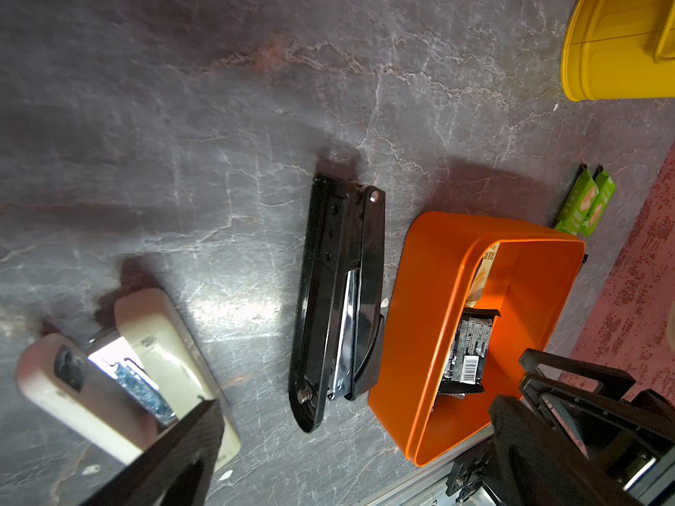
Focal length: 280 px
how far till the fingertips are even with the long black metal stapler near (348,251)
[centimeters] The long black metal stapler near (348,251) is 7.3 centimeters ahead.
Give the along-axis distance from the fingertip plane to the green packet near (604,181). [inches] Close to 11.8 inches.
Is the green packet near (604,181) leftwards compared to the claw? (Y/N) N.
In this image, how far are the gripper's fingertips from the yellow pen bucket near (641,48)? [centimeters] roughly 30.0 centimeters
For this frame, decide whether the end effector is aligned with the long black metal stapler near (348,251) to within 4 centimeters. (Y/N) Y.
